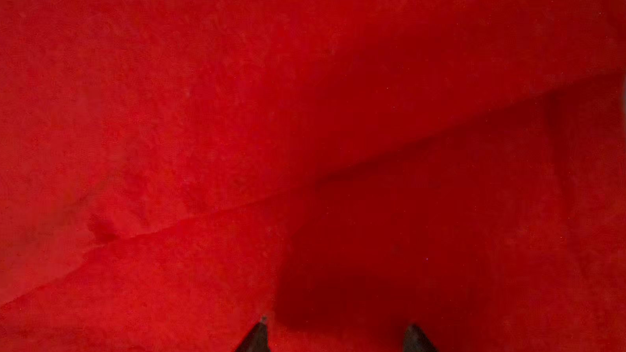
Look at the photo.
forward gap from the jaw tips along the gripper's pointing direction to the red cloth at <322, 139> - 23 mm
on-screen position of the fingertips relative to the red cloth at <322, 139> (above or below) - below
